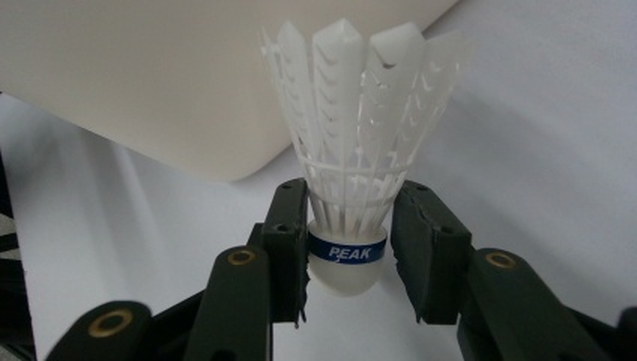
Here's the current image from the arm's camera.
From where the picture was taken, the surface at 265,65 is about 11.1 centimeters away.
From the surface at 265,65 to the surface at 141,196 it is 13.8 centimeters.
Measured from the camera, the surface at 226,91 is 11.1 centimeters away.
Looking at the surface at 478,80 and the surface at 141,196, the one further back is the surface at 141,196.
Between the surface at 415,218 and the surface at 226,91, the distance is 7.4 centimeters.
